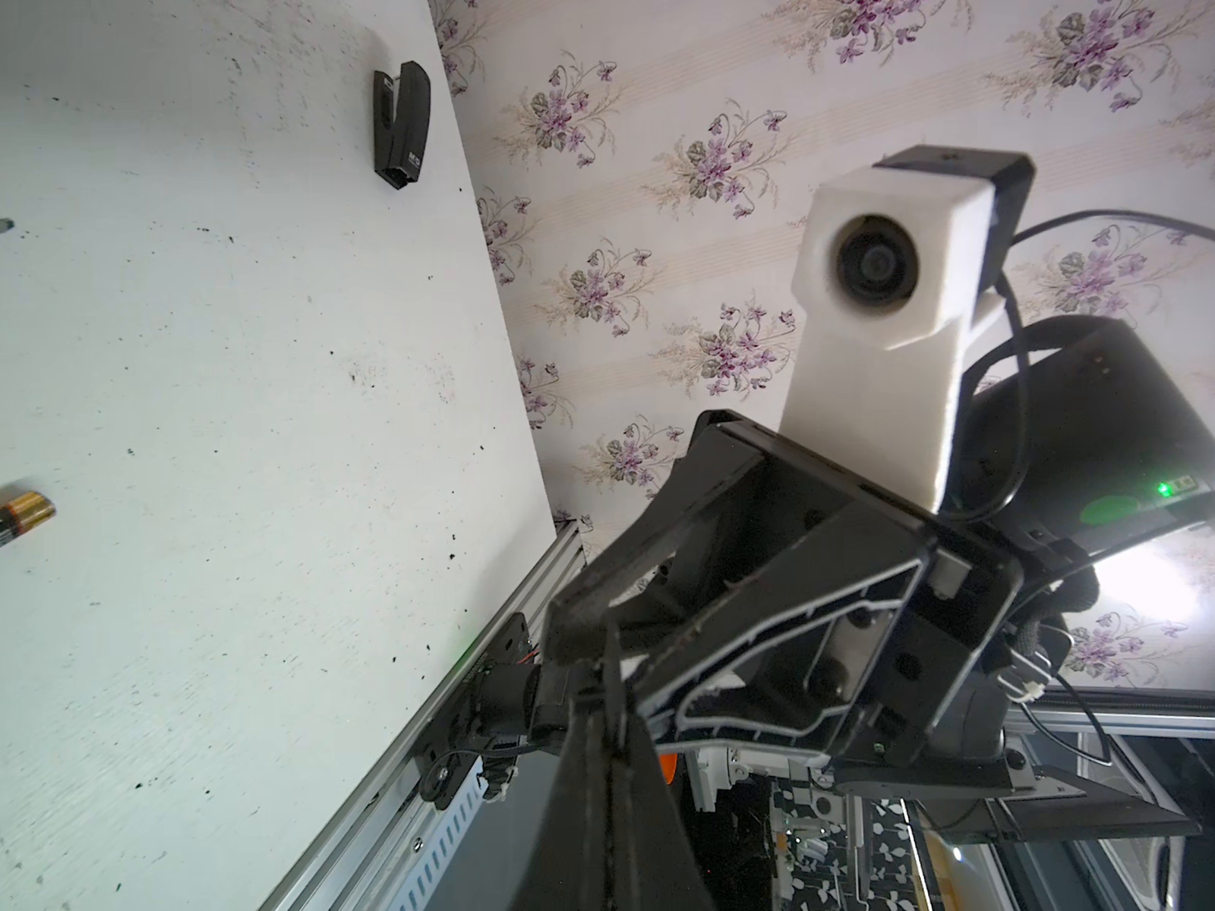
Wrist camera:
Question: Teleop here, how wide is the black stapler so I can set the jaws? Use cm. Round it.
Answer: 5 centimeters or so.

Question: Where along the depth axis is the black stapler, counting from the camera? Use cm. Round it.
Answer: 48 centimeters or so.

